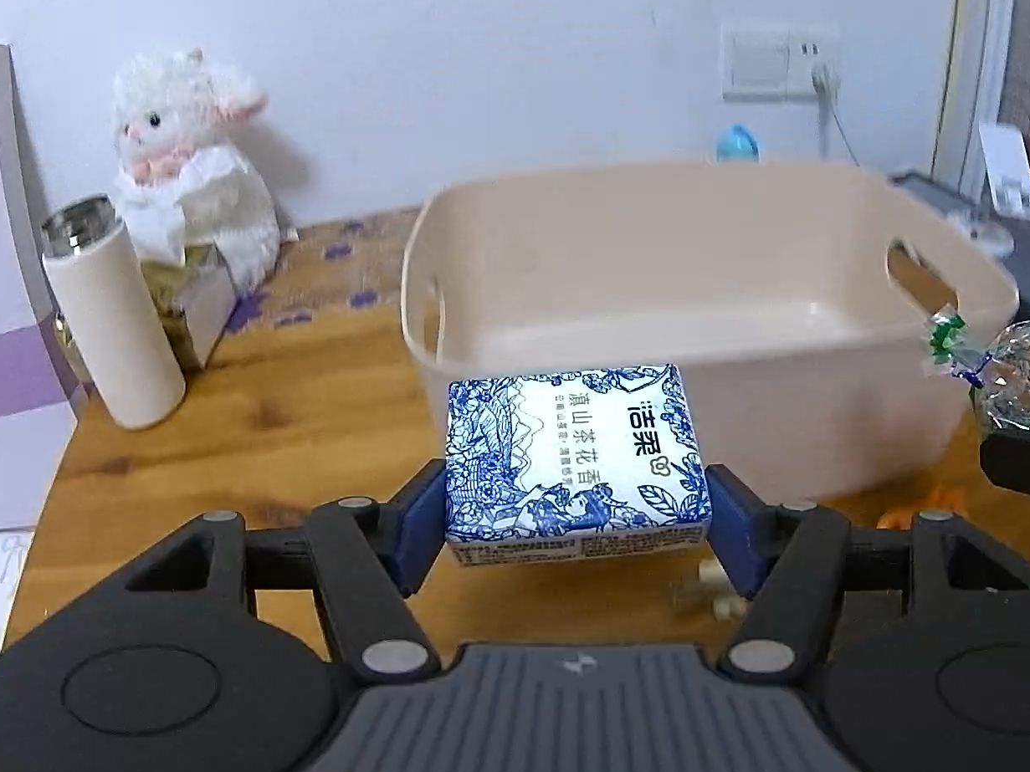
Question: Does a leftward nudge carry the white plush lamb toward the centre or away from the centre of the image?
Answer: away from the centre

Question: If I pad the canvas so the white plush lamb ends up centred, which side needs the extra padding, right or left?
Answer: left

